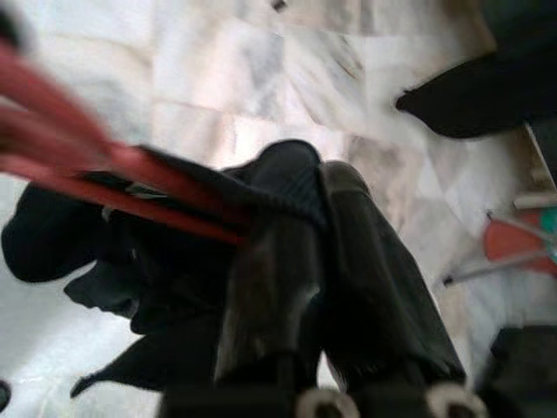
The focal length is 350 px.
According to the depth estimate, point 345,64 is one hundred eleven centimetres from the camera.
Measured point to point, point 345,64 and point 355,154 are twenty-nine centimetres apart.
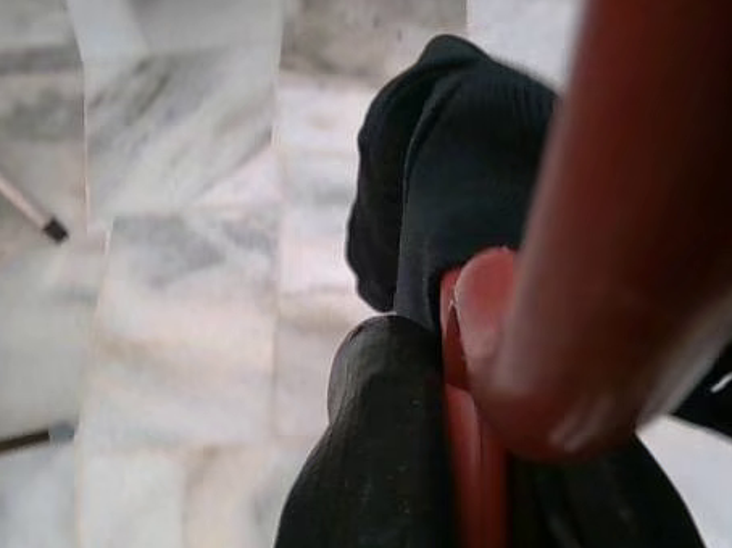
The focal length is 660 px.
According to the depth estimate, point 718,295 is seven centimetres from the camera.
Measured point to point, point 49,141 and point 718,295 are one hundred eighteen centimetres apart.
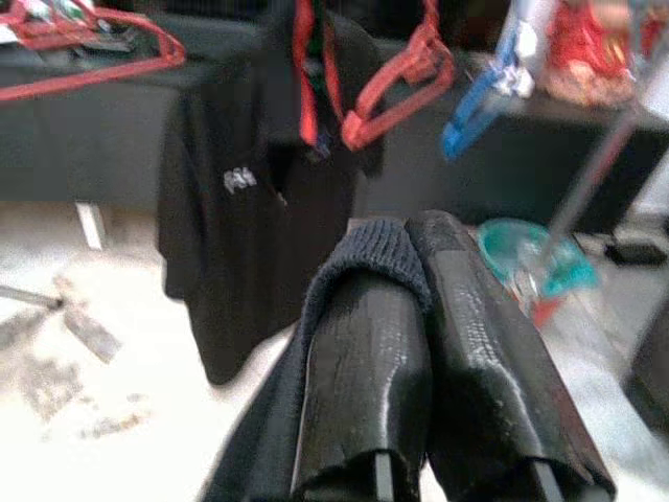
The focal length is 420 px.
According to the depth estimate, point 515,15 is one hundred nineteen centimetres from the camera.
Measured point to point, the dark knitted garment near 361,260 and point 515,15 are one hundred thirty-nine centimetres apart.
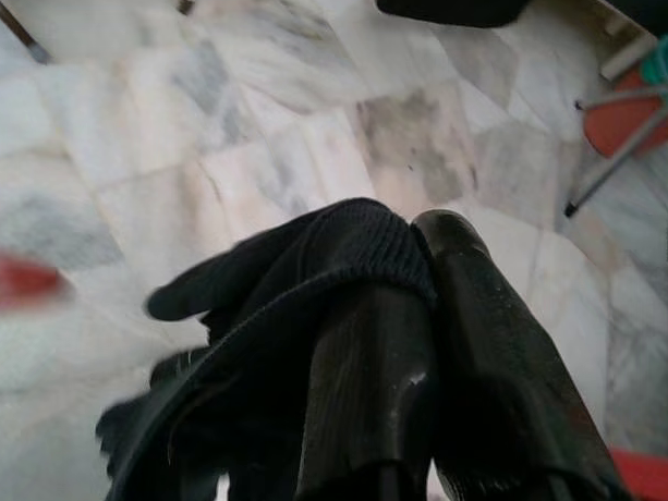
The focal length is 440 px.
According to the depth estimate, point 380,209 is eight centimetres from the camera.
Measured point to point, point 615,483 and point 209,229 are eighty-two centimetres apart.
